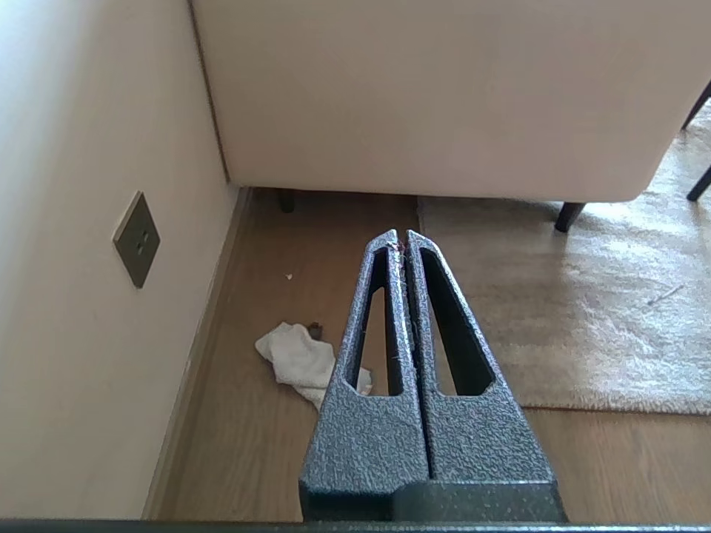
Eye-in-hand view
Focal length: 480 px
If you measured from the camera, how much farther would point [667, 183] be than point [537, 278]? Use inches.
9.5 in
